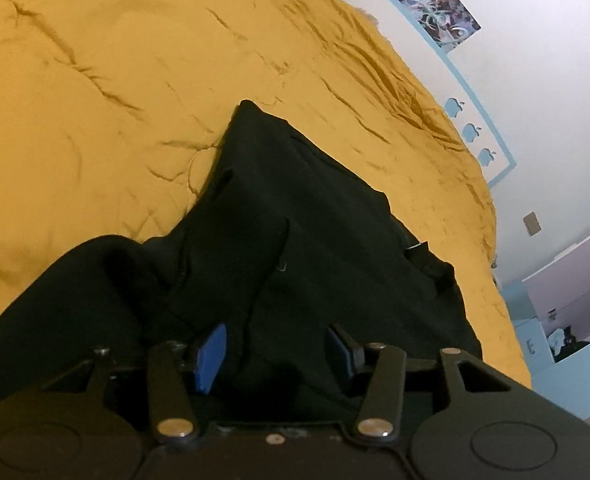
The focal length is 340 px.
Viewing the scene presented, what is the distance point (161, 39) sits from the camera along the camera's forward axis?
0.251 meters

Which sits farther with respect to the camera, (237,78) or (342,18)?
(342,18)

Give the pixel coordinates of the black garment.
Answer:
(313,242)

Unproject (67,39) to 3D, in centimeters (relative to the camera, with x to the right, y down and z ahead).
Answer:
(-14.6, -13.4, 15.9)

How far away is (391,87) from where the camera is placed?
1.222m

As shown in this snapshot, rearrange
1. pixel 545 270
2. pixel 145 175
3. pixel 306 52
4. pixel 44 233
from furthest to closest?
pixel 545 270 → pixel 306 52 → pixel 145 175 → pixel 44 233

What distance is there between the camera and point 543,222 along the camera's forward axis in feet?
6.105

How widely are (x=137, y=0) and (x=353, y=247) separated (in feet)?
1.036

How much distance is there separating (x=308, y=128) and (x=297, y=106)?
0.048 m

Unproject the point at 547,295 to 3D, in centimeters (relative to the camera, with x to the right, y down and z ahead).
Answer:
(158.4, 32.5, 169.5)

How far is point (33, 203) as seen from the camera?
107 millimetres

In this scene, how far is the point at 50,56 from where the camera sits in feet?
0.470

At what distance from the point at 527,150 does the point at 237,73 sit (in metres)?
1.971

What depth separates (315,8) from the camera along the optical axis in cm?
103.3

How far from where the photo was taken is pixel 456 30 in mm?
1379

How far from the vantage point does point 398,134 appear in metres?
1.153

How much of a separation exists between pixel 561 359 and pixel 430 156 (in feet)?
4.846

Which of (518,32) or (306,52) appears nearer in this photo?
(306,52)
